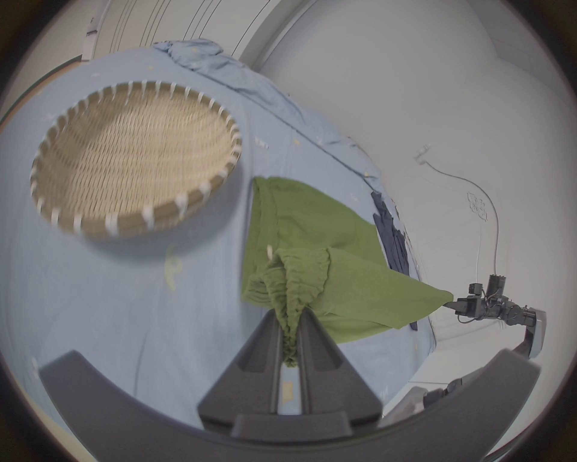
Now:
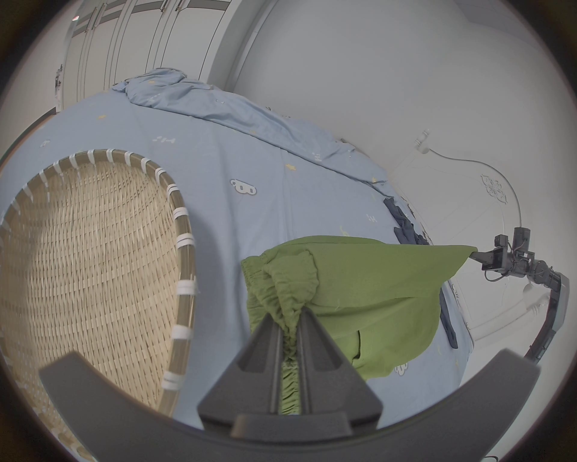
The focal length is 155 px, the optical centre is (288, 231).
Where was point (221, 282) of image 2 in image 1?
[239, 182]
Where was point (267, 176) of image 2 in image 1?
[278, 142]
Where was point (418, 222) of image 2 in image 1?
[401, 222]
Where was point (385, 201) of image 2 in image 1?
[372, 194]
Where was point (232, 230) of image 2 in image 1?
[249, 161]
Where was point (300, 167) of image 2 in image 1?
[303, 144]
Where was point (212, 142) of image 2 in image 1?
[241, 109]
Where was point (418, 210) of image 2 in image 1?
[403, 213]
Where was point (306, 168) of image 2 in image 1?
[308, 146]
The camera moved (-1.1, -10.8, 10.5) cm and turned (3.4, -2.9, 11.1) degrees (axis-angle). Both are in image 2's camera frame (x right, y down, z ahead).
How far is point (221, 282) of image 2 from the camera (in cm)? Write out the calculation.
In image 1: (239, 182)
Lens distortion: too large to triangulate
Estimated depth ≈ 16.0 cm
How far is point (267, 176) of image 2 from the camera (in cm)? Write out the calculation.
In image 1: (278, 142)
Lens distortion: too large to triangulate
Estimated depth ≈ 33.4 cm
